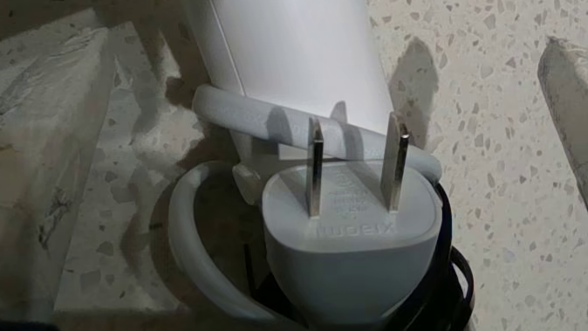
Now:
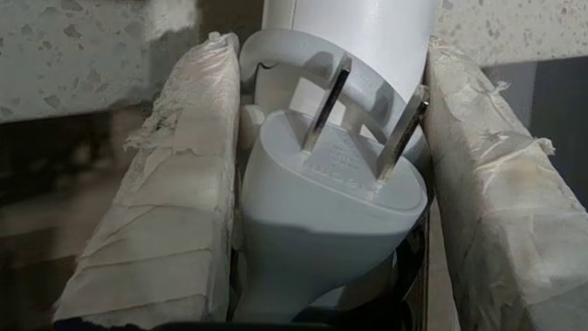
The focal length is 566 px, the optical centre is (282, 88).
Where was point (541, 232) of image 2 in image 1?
on the gripper
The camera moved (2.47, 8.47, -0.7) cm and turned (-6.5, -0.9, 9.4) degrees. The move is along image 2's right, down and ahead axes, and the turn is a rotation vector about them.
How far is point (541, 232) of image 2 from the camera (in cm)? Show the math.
Same point in image 1: it moves with the camera, so can't triangulate
Depth by eye ≈ 8.8 cm
